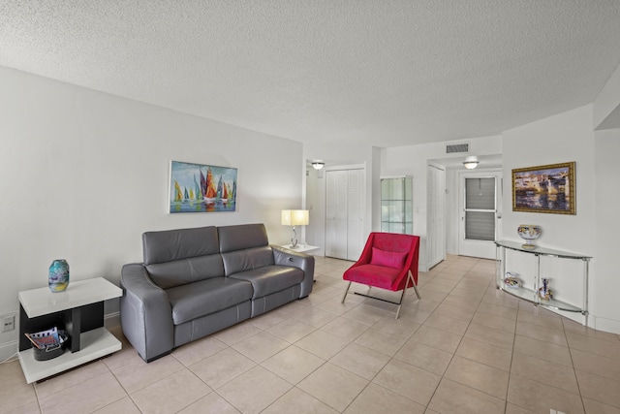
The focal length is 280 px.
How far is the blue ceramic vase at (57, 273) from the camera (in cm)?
242.0
